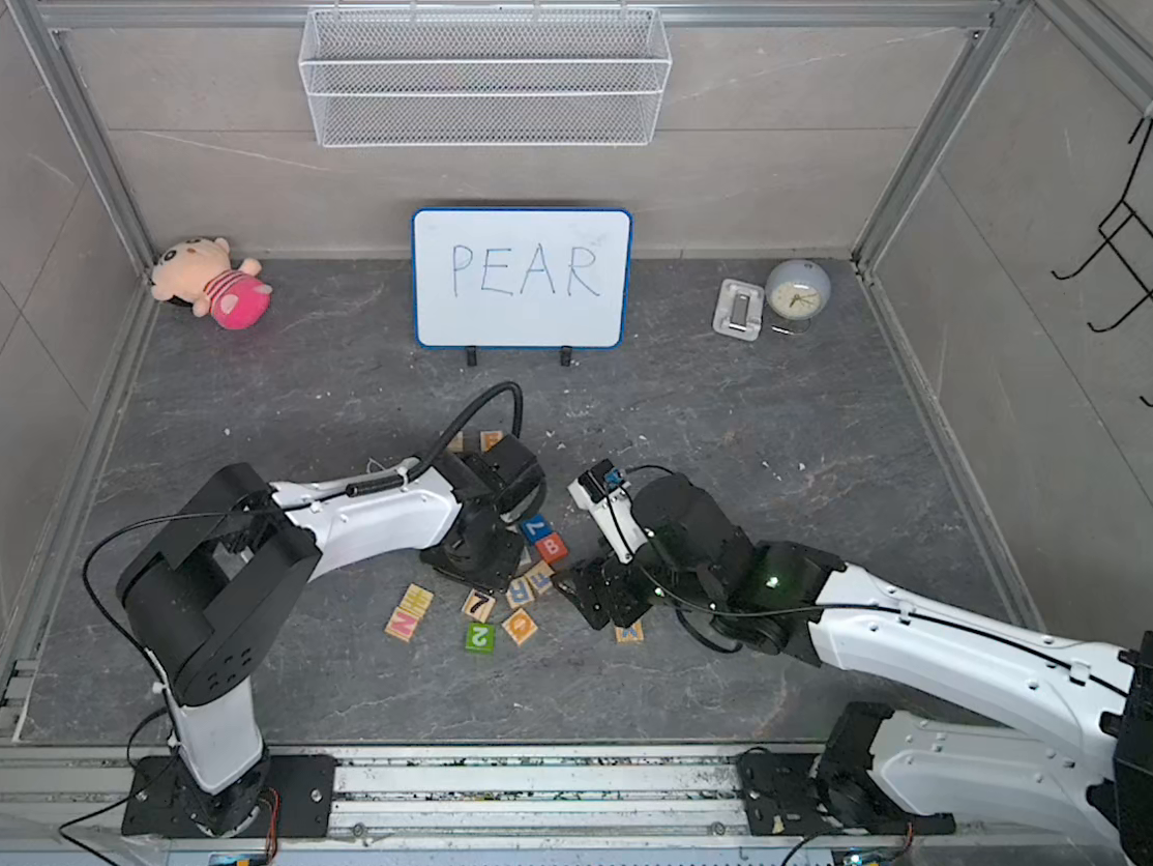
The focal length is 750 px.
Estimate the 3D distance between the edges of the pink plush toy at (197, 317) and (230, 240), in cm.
14.2
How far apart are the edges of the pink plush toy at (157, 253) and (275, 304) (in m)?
0.190
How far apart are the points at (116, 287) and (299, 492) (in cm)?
76.7
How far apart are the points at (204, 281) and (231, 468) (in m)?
0.661
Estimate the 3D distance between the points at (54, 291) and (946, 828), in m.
1.191
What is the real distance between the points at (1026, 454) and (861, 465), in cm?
19.4
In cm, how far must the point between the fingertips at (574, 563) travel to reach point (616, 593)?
10.6
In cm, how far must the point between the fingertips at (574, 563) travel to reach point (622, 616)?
11.0
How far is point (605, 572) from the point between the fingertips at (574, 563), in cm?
11.0
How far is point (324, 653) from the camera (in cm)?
84.6
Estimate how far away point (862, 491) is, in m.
0.974
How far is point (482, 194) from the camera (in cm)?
119.3
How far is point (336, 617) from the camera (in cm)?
86.8
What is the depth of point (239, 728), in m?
0.604
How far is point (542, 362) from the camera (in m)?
1.102
